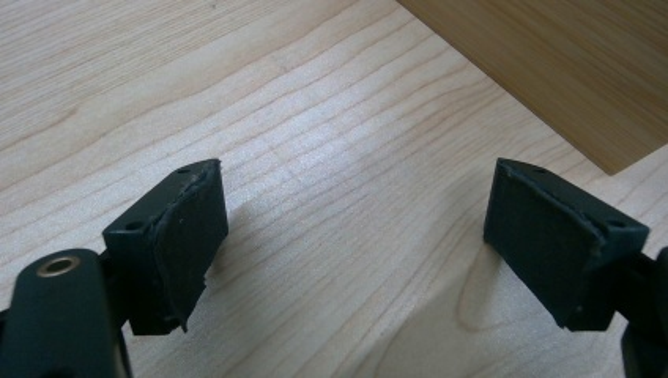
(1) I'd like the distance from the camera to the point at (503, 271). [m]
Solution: 0.096 m
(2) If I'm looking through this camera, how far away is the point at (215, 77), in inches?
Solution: 4.9 in
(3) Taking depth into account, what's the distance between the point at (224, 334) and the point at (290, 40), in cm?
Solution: 10.6 cm
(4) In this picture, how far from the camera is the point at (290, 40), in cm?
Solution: 13.2 cm
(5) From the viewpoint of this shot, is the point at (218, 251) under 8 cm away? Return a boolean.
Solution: false
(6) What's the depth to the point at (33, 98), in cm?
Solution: 11.8 cm
